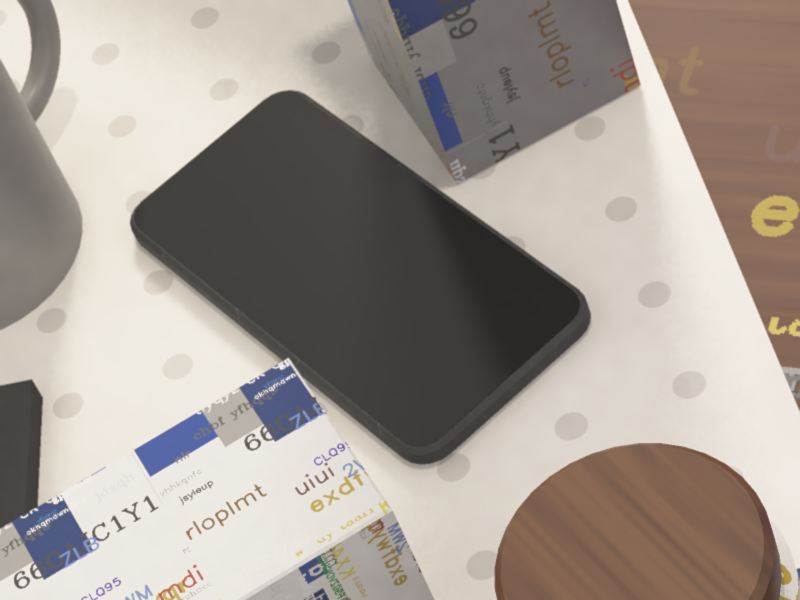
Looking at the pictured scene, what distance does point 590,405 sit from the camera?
0.84 meters

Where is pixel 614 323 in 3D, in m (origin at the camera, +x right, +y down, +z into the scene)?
(0.064, 0.007, 0.857)

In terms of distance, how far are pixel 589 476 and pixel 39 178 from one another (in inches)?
11.61

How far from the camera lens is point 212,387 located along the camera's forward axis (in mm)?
883

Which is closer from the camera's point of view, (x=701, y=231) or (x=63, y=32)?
(x=701, y=231)

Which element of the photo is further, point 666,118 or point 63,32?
point 63,32

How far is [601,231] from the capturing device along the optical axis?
2.890ft

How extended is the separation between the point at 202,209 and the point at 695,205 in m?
0.16

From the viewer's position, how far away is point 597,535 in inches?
25.97

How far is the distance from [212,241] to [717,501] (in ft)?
0.96

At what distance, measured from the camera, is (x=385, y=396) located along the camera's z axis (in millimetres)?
852

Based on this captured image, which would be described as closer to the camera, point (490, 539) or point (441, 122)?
point (490, 539)

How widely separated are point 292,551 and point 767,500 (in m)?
0.14

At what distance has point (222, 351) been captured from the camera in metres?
0.89

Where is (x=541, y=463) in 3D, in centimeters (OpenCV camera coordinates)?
(4.1, 4.8, 83.3)

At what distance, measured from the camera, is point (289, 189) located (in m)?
0.91

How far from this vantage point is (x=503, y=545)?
0.67 metres
